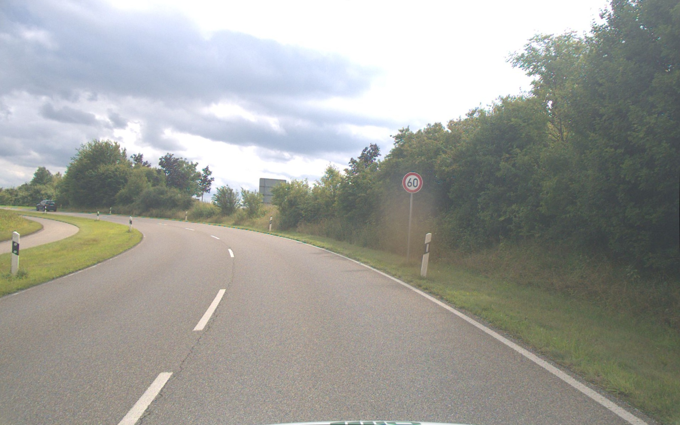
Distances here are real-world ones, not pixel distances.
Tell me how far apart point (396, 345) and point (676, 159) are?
5922 millimetres

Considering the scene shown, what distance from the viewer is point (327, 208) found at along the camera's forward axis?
3829 centimetres

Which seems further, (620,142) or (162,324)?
(620,142)

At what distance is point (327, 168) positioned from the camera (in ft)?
126

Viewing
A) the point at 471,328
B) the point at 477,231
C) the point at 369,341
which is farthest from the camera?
the point at 477,231

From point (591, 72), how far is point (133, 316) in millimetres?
10227

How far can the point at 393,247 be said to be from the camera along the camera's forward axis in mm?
23357

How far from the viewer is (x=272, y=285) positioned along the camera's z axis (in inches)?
466

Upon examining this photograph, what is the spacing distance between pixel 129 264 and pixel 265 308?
9172 mm

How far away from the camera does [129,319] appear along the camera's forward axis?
27.2ft

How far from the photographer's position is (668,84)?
9061mm

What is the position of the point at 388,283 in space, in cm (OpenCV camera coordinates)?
(91, 148, 1202)

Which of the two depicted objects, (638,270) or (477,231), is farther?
(477,231)

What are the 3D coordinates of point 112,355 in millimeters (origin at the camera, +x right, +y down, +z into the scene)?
(-2508, 1504, 6161)

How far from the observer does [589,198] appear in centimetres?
1203

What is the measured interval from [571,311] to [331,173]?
2918cm

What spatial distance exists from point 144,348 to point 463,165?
14824mm

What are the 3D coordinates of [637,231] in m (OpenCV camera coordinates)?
(5.45, 0.40, 10.66)

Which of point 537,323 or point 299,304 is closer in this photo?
point 537,323

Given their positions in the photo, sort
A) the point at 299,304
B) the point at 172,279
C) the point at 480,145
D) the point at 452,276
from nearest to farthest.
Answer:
the point at 299,304 < the point at 172,279 < the point at 452,276 < the point at 480,145

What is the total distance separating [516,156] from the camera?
1608cm

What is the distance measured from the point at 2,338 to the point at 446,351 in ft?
17.5

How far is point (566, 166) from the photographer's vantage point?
14.7 m
